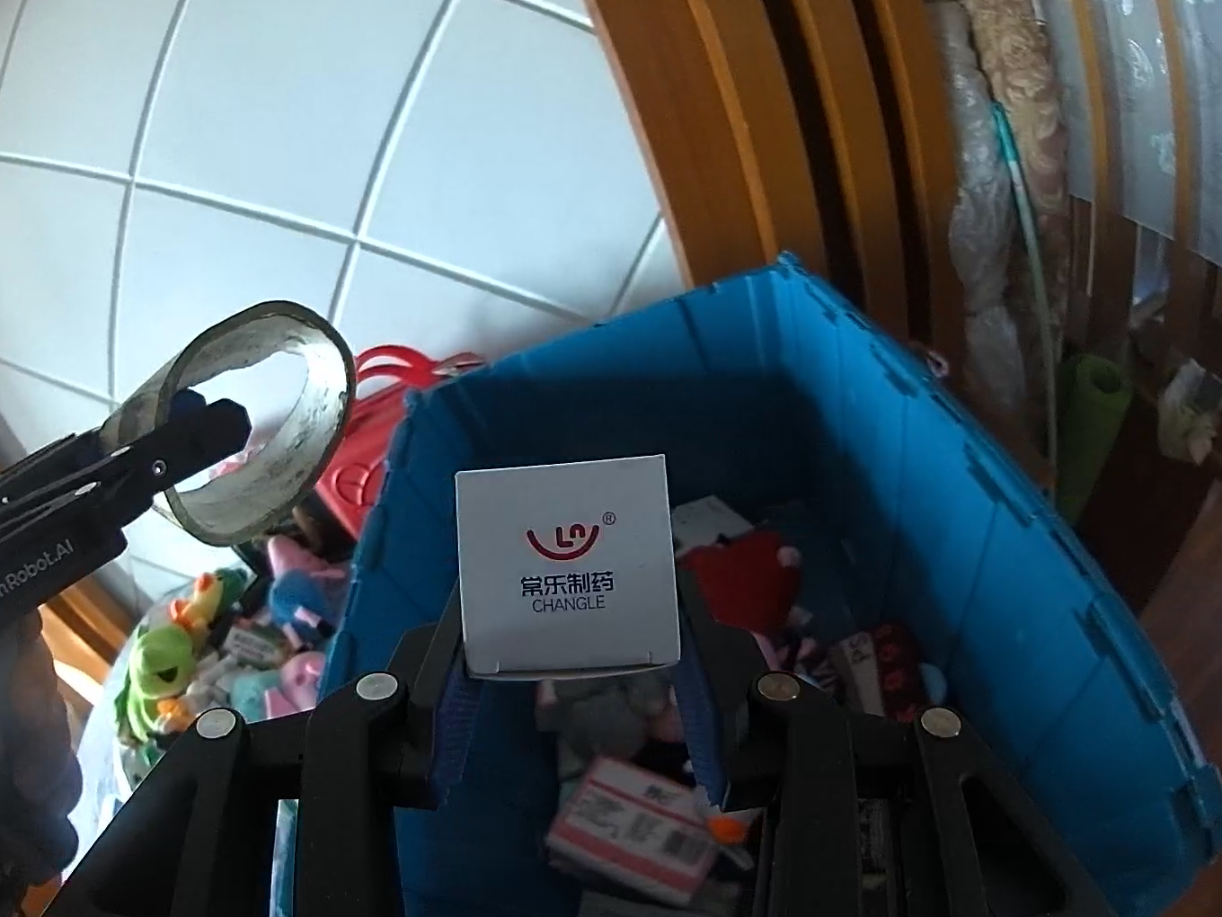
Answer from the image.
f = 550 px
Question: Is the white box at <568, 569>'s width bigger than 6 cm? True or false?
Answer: False.

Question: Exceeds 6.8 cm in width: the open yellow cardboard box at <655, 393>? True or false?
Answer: I don't see an open yellow cardboard box.

